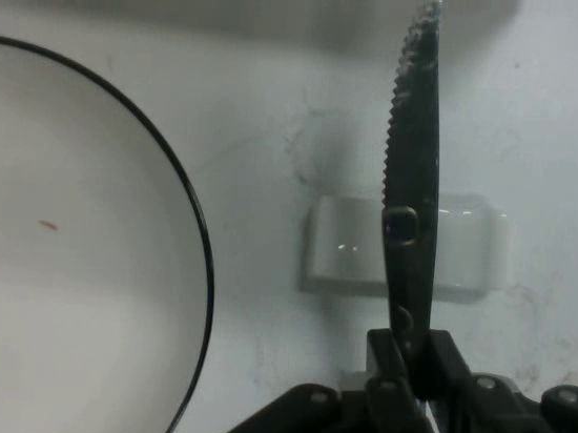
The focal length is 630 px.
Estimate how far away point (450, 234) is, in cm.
23.4
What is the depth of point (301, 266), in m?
0.245
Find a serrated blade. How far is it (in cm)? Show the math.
Pixel: (411, 170)
Endpoints: (384, 168), (437, 169)
Apparent span = √((437 - 384)² + (169 - 168)²) = 53 px
Actual span ≈ 1.4 cm
Distance from the camera = focal length × actual span / apparent span = 630 × 1.4 / 53 = 16.6 cm
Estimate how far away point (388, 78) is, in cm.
25.0
